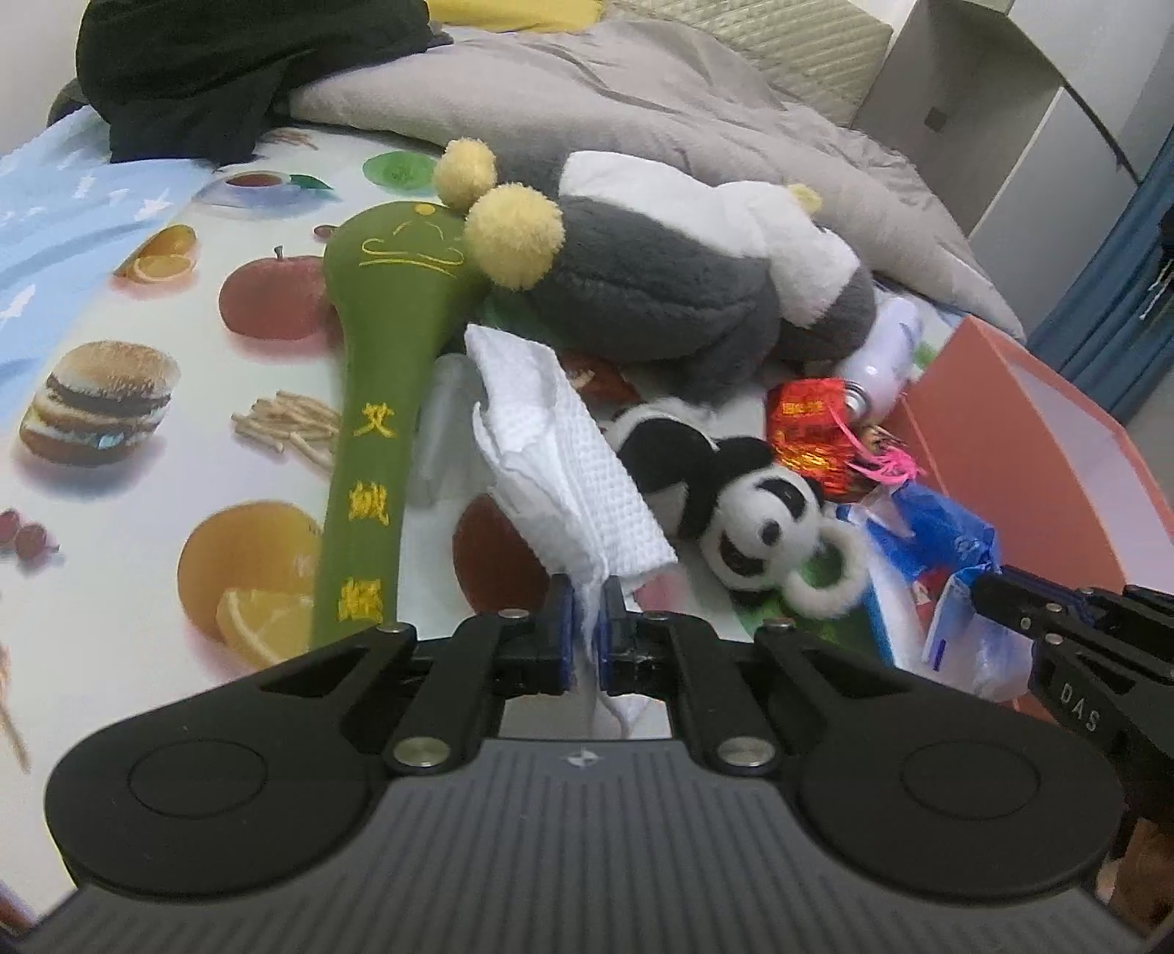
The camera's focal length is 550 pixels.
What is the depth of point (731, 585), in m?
0.24
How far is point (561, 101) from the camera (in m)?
0.49
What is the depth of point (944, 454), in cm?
32.2
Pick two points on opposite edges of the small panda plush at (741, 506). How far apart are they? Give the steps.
Actual span ≈ 5.1 cm
Endpoints: (700, 549), (781, 465)
Span in the image = √((781 − 700)² + (549 − 465)²) = 117 px
